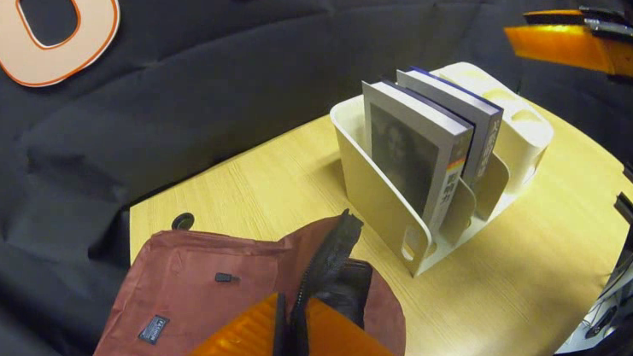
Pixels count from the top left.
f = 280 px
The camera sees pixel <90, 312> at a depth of 14.8 inches.
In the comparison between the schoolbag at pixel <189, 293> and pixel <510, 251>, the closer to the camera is the schoolbag at pixel <189, 293>.
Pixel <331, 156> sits 24.1 inches from the camera.
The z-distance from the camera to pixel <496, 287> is 13.2 inches.
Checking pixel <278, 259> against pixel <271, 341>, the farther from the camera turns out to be pixel <278, 259>.
